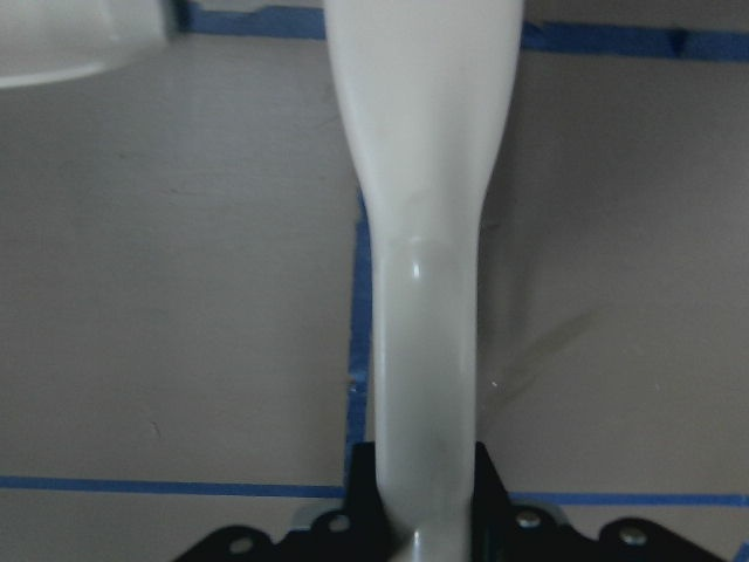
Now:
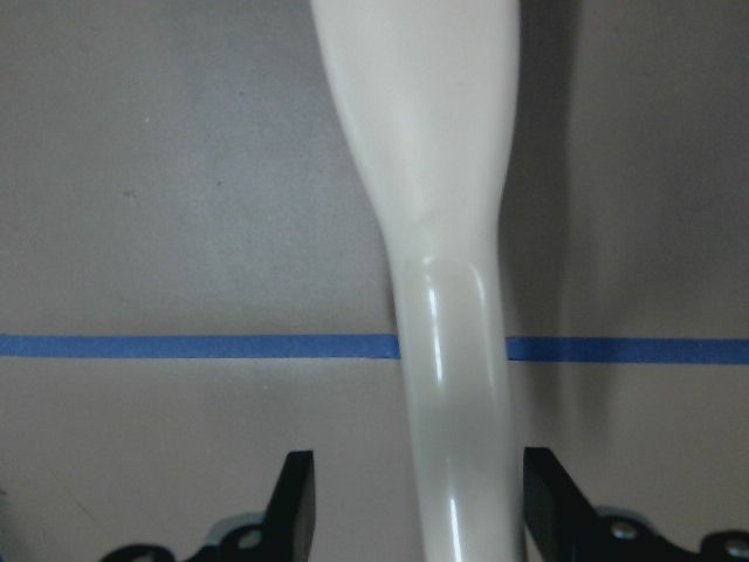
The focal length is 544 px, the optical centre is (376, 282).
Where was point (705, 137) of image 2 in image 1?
out of view
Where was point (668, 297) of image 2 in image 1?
out of view
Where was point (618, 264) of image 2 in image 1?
out of view
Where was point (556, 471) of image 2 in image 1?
on the gripper
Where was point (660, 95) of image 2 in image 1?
out of view
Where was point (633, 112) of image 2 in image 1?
out of view
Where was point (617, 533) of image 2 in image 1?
on the gripper
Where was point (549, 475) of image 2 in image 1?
on the gripper
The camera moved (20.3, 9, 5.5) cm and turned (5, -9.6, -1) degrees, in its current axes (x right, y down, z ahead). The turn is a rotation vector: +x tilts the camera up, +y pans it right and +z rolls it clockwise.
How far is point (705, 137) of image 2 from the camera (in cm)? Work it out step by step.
Same point in image 1: out of view, so can't triangulate
Estimated depth ≈ 15.3 cm
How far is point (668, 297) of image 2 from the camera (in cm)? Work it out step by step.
Same point in image 1: out of view, so can't triangulate
Estimated depth ≈ 17.5 cm
